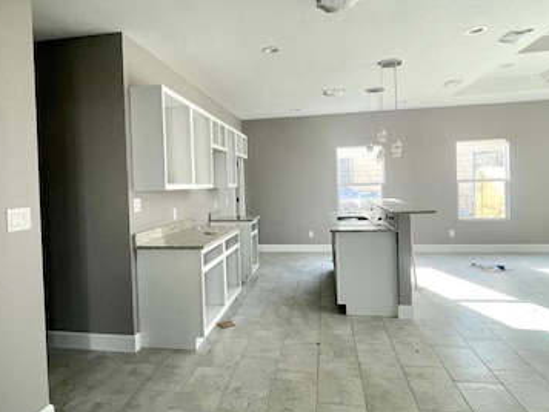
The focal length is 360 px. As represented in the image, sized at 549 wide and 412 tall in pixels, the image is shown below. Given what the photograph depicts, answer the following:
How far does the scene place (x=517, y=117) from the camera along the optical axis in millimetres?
6881

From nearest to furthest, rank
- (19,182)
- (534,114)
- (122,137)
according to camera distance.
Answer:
(19,182) < (122,137) < (534,114)

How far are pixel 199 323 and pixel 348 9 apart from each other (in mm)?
2738

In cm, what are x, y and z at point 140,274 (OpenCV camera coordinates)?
(-117, 58, 302)

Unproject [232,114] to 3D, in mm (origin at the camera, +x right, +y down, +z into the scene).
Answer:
(-818, -1724, 6609)

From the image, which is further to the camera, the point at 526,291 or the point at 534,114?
the point at 534,114

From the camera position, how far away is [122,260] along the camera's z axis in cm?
292

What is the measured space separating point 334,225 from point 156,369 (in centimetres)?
259

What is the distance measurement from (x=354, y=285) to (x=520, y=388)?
5.36 ft

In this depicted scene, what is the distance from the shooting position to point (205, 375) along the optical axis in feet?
8.57

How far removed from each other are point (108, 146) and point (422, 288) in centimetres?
415

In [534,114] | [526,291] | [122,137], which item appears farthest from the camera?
[534,114]

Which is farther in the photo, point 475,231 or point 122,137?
point 475,231

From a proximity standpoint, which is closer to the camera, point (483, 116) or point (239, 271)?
point (239, 271)

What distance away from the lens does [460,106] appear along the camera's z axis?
701cm

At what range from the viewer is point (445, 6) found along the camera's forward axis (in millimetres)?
2734

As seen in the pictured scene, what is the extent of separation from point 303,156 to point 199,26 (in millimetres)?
4673

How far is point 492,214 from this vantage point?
23.3ft

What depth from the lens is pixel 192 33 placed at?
2.94 m

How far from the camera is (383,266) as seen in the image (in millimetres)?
3900

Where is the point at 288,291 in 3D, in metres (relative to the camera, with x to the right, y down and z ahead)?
(0.14, 1.10, 4.78)

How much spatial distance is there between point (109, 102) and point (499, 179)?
22.6 feet

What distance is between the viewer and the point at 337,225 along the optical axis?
443 centimetres
